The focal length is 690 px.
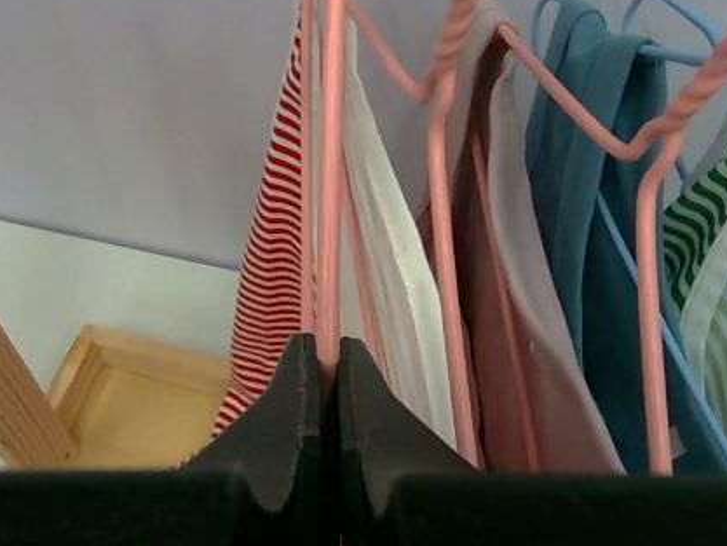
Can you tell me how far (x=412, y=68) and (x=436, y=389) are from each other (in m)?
0.30

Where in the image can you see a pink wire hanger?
(332, 98)

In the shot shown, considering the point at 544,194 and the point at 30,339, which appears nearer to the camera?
the point at 544,194

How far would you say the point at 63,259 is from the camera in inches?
26.91

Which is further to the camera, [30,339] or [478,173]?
[30,339]

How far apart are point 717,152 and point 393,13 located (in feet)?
0.73

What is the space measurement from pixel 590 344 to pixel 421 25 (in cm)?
22.9

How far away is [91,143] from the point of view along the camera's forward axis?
0.58 meters

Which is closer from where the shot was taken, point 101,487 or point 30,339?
point 101,487

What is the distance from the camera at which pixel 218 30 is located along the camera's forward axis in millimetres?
457

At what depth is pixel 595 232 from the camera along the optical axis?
301mm

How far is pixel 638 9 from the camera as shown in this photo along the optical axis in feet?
1.31

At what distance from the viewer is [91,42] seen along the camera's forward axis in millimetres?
485

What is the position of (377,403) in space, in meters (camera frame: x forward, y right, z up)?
(0.103, 0.002, -0.020)

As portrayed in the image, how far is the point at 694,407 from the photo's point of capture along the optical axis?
0.26 metres

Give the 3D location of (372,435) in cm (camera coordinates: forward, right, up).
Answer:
(9.1, 0.1, -2.1)

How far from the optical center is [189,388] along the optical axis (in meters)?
0.61

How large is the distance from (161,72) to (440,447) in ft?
1.55
